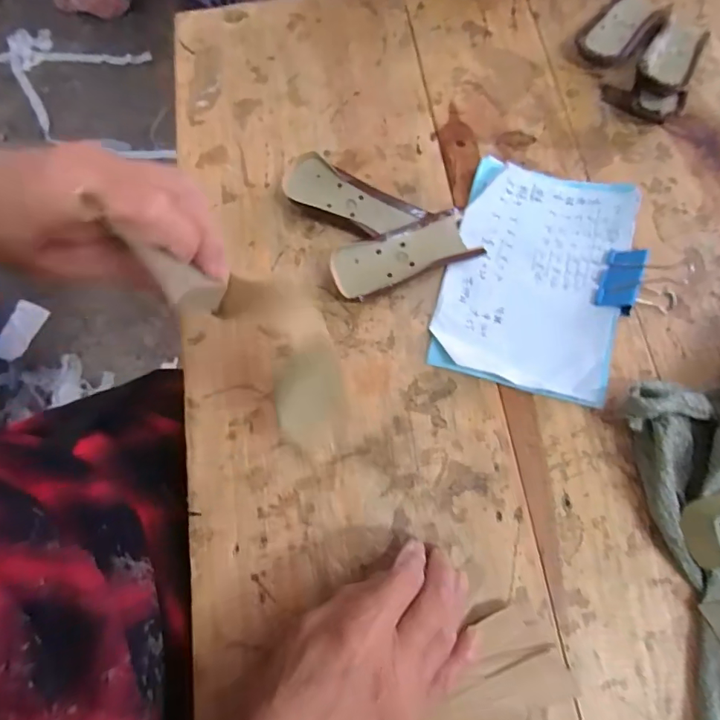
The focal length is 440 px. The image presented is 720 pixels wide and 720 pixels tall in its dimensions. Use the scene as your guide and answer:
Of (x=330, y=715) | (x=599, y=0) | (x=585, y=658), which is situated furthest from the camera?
(x=599, y=0)

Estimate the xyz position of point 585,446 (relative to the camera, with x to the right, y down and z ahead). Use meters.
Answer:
(0.163, 0.062, 0.318)

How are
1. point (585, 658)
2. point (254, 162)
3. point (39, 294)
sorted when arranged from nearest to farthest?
point (585, 658) → point (254, 162) → point (39, 294)

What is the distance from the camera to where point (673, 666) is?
0.28 m

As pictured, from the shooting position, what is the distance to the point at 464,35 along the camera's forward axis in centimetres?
43.4

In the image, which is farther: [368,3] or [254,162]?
[368,3]

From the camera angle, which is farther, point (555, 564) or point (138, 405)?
point (138, 405)

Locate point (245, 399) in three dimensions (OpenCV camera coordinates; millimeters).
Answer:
(-86, 30, 334)

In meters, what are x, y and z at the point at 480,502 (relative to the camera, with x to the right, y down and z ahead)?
(0.084, 0.100, 0.309)

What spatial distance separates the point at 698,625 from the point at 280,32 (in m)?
0.59

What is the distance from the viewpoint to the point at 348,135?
15.84 inches

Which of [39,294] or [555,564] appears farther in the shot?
[39,294]

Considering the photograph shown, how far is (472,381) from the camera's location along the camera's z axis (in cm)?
33.5

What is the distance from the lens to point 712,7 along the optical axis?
436mm

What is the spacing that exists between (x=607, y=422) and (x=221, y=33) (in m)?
0.50

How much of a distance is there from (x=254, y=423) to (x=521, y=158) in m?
0.32

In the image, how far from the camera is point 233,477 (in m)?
0.32

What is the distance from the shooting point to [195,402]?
1.092 ft

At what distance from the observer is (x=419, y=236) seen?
35.4 cm

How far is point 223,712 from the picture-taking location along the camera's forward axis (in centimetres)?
27.1

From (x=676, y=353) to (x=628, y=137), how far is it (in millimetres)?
204

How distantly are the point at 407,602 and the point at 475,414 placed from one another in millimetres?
139

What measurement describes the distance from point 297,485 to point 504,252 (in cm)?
24.8
